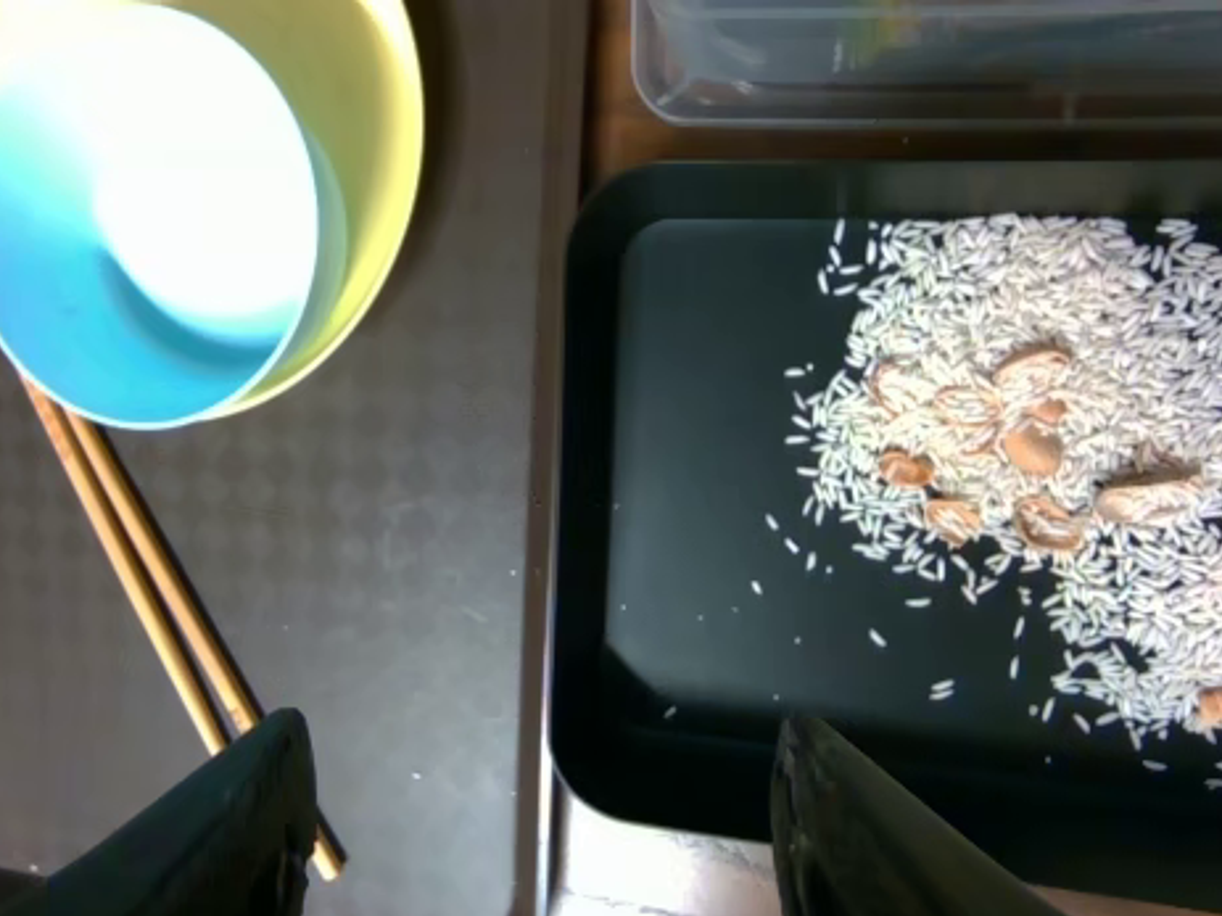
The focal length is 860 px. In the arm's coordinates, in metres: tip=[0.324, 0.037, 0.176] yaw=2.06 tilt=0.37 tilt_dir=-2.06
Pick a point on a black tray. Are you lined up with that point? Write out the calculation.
Black tray: at (695, 307)
Where the gripper would land: (659, 514)
Error right in the image ≈ 0.009 m
Error up in the image ≈ 0.064 m
Image right, in the arm's axes = (cos(yaw), sin(yaw)) = (cos(2.06), sin(2.06)) = (-0.470, 0.883)
Image up, in the arm's axes = (-sin(yaw), cos(yaw)) = (-0.883, -0.470)
Move = error right · image right + error up · image up = 0.009 · (-0.470, 0.883) + 0.064 · (-0.883, -0.470) = (-0.061, -0.022) m
Target = tip + move = (0.324, 0.037) + (-0.061, -0.022) = (0.263, 0.015) m
Distance to move = √((-0.061)² + (-0.022)²) = 0.065 m
Lined up (within 0.02 m)? 0.065 ≥ 0.02, so no
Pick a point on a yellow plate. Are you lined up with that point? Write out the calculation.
Yellow plate: at (333, 48)
Where the gripper would land: (659, 514)
Error right in the image ≈ -0.105 m
Error up in the image ≈ 0.147 m
Image right, in the arm's axes = (cos(yaw), sin(yaw)) = (cos(2.06), sin(2.06)) = (-0.470, 0.883)
Image up, in the arm's axes = (-sin(yaw), cos(yaw)) = (-0.883, -0.470)
Move = error right · image right + error up · image up = -0.105 · (-0.470, 0.883) + 0.147 · (-0.883, -0.470) = (-0.080, -0.162) m
Target = tip + move = (0.324, 0.037) + (-0.080, -0.162) = (0.244, -0.125) m
Distance to move = √((-0.080)² + (-0.162)²) = 0.181 m
Lined up (within 0.02 m)? 0.181 ≥ 0.02, so no
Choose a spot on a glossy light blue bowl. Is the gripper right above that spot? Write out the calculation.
Glossy light blue bowl: at (138, 186)
Where the gripper would land: (659, 514)
Error right in the image ≈ -0.182 m
Error up in the image ≈ 0.108 m
Image right, in the arm's axes = (cos(yaw), sin(yaw)) = (cos(2.06), sin(2.06)) = (-0.470, 0.883)
Image up, in the arm's axes = (-sin(yaw), cos(yaw)) = (-0.883, -0.470)
Move = error right · image right + error up · image up = -0.182 · (-0.470, 0.883) + 0.108 · (-0.883, -0.470) = (-0.010, -0.211) m
Target = tip + move = (0.324, 0.037) + (-0.010, -0.211) = (0.314, -0.174) m
Distance to move = √((-0.010)² + (-0.211)²) = 0.211 m
Lined up (within 0.02 m)? 0.211 ≥ 0.02, so no
